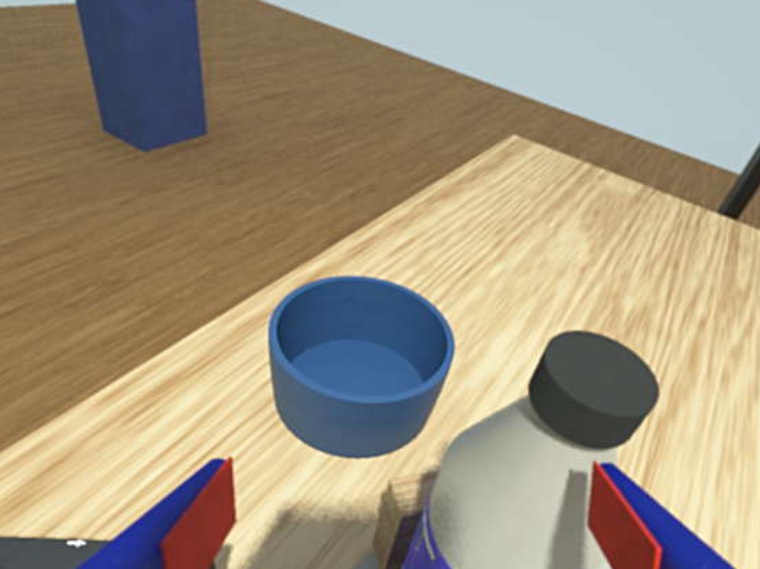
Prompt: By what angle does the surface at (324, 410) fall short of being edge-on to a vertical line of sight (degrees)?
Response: 2

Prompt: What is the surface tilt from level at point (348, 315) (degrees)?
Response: 86

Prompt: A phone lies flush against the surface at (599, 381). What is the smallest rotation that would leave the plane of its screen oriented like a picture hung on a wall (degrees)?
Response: 90

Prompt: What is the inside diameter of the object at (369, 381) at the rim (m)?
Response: 0.11

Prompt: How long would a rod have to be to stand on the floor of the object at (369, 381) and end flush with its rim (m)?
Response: 0.05

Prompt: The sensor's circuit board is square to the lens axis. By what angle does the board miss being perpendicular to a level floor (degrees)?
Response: 36

